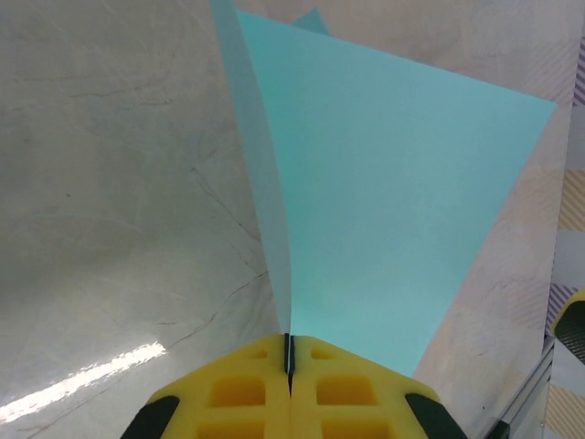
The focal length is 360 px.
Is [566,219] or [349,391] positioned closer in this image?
[349,391]

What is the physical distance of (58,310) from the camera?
0.11 m

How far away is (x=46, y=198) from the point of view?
100mm

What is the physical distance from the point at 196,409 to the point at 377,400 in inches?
1.24

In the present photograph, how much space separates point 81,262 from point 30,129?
4.0cm

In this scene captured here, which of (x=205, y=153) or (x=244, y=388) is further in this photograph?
(x=205, y=153)

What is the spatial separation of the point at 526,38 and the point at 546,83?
7.8 cm

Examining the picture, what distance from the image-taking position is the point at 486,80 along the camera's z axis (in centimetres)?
27.4

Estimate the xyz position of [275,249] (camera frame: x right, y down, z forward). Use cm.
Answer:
(-0.5, 1.3, 16.0)

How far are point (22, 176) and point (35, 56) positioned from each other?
0.03 metres

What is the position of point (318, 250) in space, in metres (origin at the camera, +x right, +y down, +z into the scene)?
(0.016, 0.015, 0.180)

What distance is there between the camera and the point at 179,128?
122 millimetres

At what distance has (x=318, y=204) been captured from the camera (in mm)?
176

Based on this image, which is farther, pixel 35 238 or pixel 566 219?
pixel 566 219

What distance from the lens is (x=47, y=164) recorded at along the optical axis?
99 millimetres

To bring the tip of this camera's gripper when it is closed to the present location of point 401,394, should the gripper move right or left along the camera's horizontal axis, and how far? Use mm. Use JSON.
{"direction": "right", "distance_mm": 19}

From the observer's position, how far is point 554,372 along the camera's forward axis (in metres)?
0.57

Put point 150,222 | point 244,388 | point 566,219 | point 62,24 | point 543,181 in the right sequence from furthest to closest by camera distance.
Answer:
point 566,219
point 543,181
point 150,222
point 62,24
point 244,388

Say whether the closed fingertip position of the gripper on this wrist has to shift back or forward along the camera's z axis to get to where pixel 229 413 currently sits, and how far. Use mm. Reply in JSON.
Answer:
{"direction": "back", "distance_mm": 34}

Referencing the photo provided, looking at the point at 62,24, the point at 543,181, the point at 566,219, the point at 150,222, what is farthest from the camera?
the point at 566,219

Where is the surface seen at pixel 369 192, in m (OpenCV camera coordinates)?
(0.045, -0.015, 0.198)

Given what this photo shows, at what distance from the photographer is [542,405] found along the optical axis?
55.8 centimetres

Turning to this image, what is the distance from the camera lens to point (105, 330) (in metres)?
0.12

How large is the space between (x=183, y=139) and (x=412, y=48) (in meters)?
0.15

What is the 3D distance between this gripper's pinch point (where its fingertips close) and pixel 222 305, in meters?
0.06

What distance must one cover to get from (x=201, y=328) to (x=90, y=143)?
77 millimetres

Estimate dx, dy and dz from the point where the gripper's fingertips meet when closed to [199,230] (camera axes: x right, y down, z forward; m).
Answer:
(-0.033, -0.031, 0.040)
